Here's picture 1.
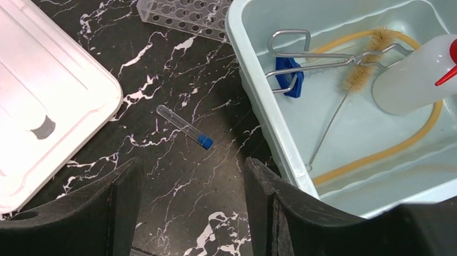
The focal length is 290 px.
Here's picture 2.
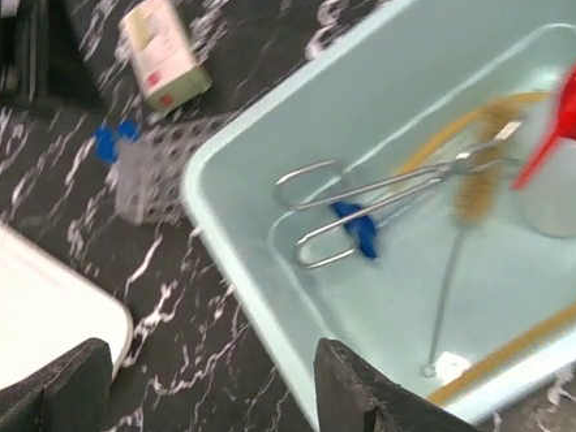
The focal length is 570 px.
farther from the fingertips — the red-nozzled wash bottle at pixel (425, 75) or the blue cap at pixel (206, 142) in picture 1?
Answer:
the red-nozzled wash bottle
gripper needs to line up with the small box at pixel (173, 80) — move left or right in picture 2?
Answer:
left
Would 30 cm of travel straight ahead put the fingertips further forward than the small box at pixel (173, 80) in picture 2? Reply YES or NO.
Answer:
NO
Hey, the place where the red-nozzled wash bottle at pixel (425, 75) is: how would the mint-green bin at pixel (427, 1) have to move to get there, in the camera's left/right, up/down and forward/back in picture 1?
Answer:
left by 5.4 cm, down by 10.4 cm, back by 6.8 cm
